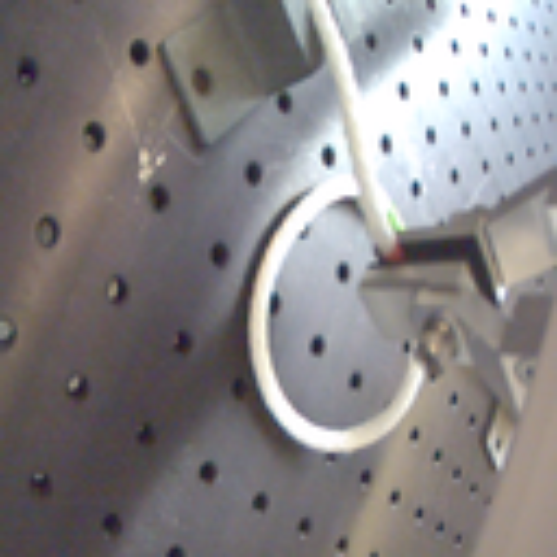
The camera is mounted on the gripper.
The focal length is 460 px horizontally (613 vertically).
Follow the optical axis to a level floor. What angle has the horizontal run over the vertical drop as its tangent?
Roughly 35°

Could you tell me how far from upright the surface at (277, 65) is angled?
Roughly 0°

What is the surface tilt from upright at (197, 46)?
Roughly 88°

